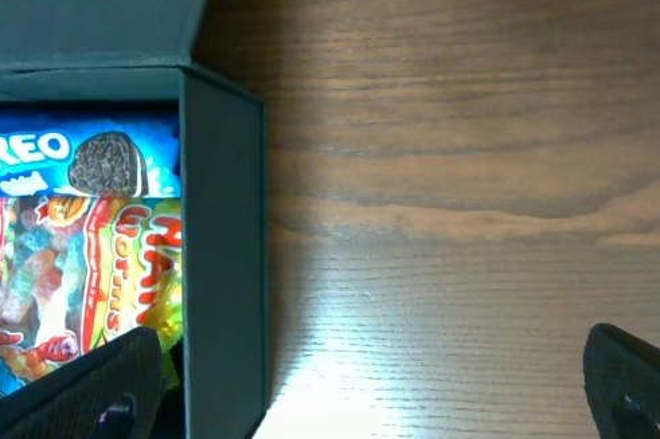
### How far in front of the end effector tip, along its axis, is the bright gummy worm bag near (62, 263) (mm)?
124 millimetres

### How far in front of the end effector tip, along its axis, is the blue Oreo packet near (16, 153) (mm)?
130 millimetres

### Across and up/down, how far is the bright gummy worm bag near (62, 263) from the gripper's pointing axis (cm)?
16.4 centimetres left and 5.6 centimetres down

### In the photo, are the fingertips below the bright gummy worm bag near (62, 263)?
Yes

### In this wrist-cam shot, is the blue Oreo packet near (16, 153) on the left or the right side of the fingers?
Left

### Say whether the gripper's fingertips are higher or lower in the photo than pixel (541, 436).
Higher

